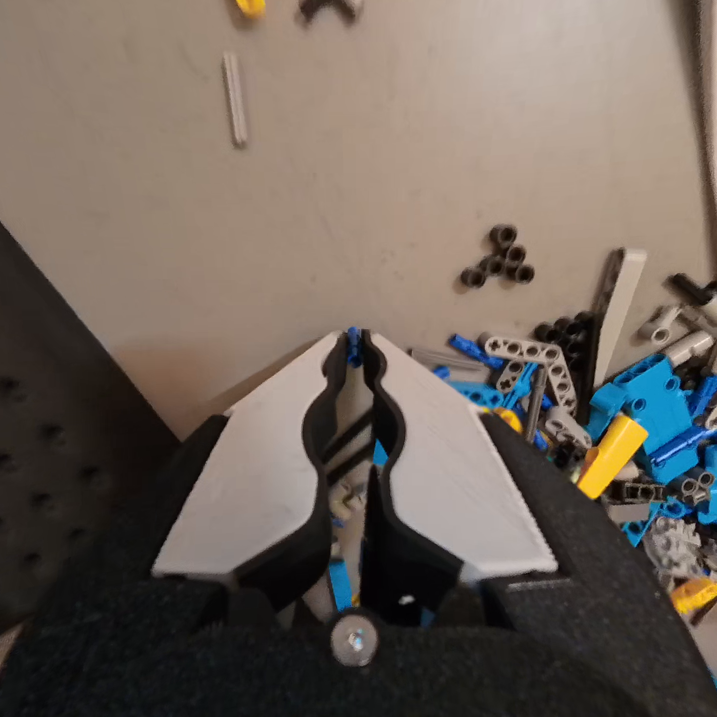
What distance separates point <337, 609> from the camera?
Answer: 8.3 in
What depth would a depth sensor at the camera report for point <261, 520>?
Answer: 2.7 in
Calculate the distance from point <709, 84> to point <708, 595>.
Answer: 8.9 in
Tell me how far into the scene point <46, 197> sits, measured from the camera.
Answer: 5.8 in
Find the distance between point <708, 595> and the camera.
Answer: 8.0 in
How much is the distance from point <46, 197> to point <337, 609>?
Answer: 8.7 in
Camera-to-point <709, 84> range?
Answer: 5.4 in
distance camera point <559, 457>
Answer: 6.9 in
